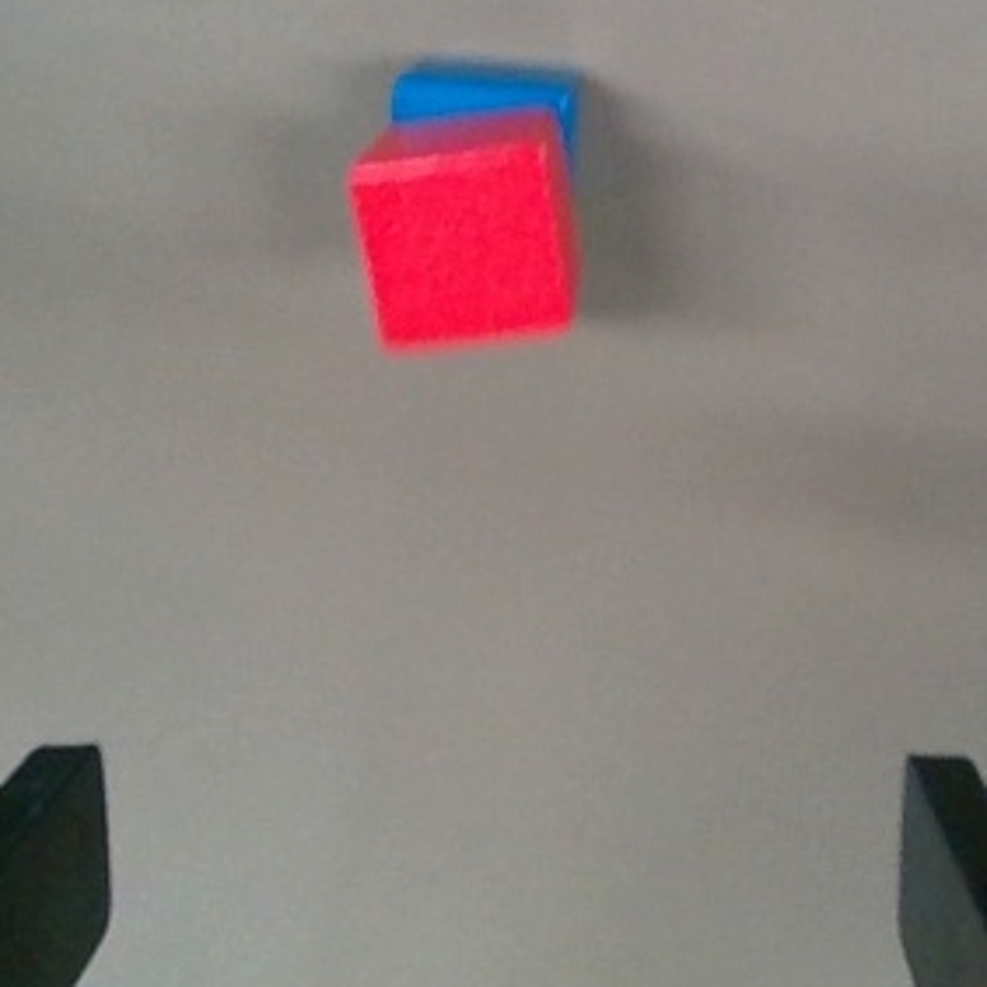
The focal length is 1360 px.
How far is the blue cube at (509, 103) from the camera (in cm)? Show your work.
Physical span ≈ 5.2 cm
Edge pixels: (400, 75), (576, 120)
Apparent span = √((576 − 400)² + (120 − 75)²) = 182 px
Depth = focal length × physical span / apparent span = 1360 × 5.2 / 182 = 38.9 cm
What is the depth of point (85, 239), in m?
0.444
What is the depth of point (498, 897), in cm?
50.9
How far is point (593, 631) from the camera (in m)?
0.473
